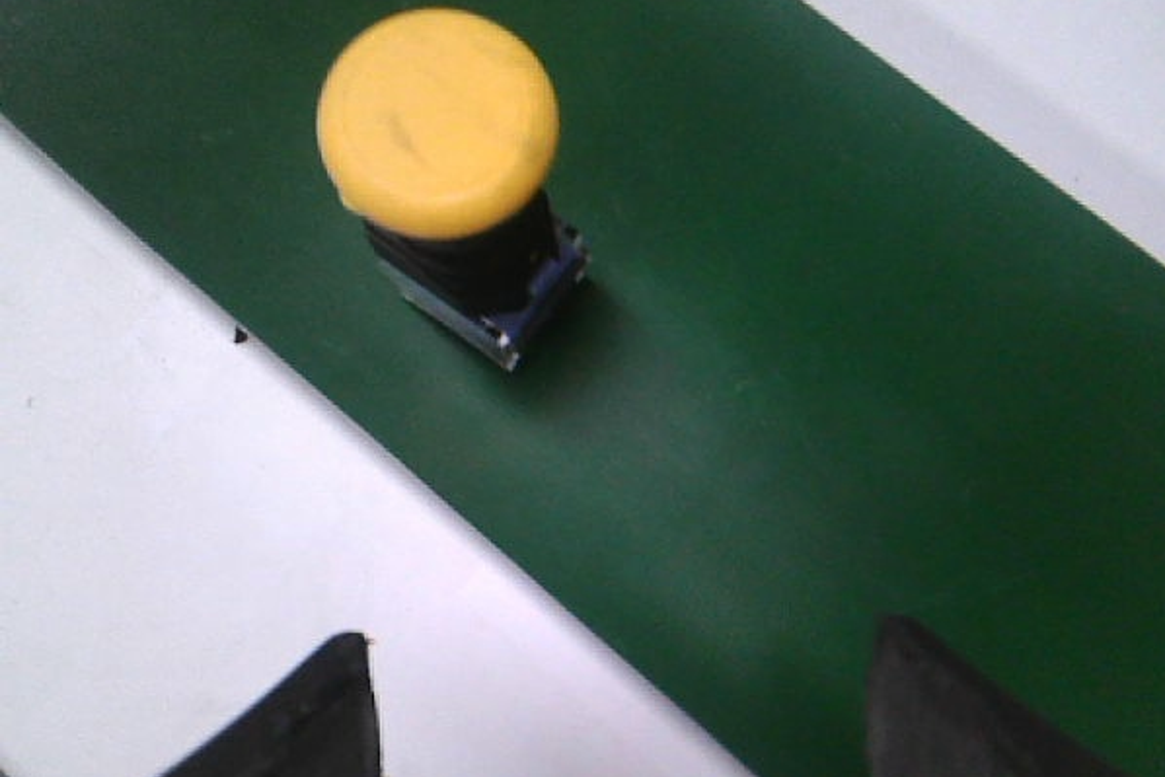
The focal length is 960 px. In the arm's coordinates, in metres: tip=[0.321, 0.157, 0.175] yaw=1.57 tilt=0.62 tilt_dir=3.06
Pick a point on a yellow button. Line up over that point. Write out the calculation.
Yellow button: at (439, 106)
Going straight down, the gripper lands at: (606, 700)
Gap right in the picture ≈ -0.023 m
Gap up in the picture ≈ 0.068 m
Picture right, in the arm's axes = (cos(yaw), sin(yaw)) = (cos(1.57), sin(1.57)) = (0.001, 1.000)
Picture up, in the arm's axes = (-sin(yaw), cos(yaw)) = (-1.000, 0.001)
Move = gap right * picture right + gap up * picture up = -0.023 * (0.001, 1.000) + 0.068 * (-1.000, 0.001) = (-0.068, -0.023) m
Goal = tip + move = (0.321, 0.157) + (-0.068, -0.023) = (0.253, 0.134) m
Length of the move = sqrt((-0.068)^2 + (-0.023)^2) = 0.072 m
Already lined up (within 0.02 m)? 0.072 >= 0.02, so no
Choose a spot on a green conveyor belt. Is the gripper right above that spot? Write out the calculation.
Green conveyor belt: at (860, 378)
Going straight down, the gripper lands at: (606, 700)
Gap right in the picture ≈ 0.057 m
Gap up in the picture ≈ 0.070 m
Picture right, in the arm's axes = (cos(yaw), sin(yaw)) = (cos(1.57), sin(1.57)) = (0.001, 1.000)
Picture up, in the arm's axes = (-sin(yaw), cos(yaw)) = (-1.000, 0.001)
Move = gap right * picture right + gap up * picture up = 0.057 * (0.001, 1.000) + 0.070 * (-1.000, 0.001) = (-0.070, 0.057) m
Goal = tip + move = (0.321, 0.157) + (-0.070, 0.057) = (0.251, 0.214) m
Length of the move = sqrt((-0.070)^2 + 0.057^2) = 0.090 m
Lined up (within 0.02 m)? 0.090 >= 0.02, so no
